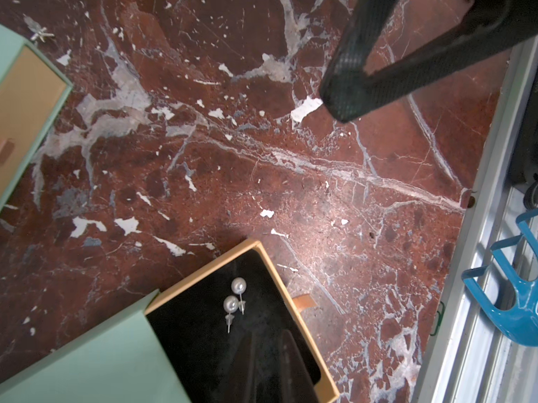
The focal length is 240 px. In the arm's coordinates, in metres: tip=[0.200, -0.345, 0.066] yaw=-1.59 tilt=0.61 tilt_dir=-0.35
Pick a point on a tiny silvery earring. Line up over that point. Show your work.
Tiny silvery earring: pixel (237, 283)
Spot straight below the gripper: (254, 317)
Offset right in the picture ≈ -0.010 m
Offset up in the picture ≈ 0.018 m
Picture right, in the arm's axes = (cos(yaw), sin(yaw)) = (cos(-1.59), sin(-1.59)) = (-0.019, -1.000)
Picture up, in the arm's axes = (-sin(yaw), cos(yaw)) = (1.000, -0.019)
Move = offset right × picture right + offset up × picture up = -0.010 × (-0.019, -1.000) + 0.018 × (1.000, -0.019) = (0.018, 0.010) m
New position = tip + move = (0.200, -0.345) + (0.018, 0.010) = (0.218, -0.335) m
Length of the move = √(0.018² + 0.010²) = 0.021 m
Lined up to begin with (within 0.02 m)? 0.021 ≥ 0.02, so no
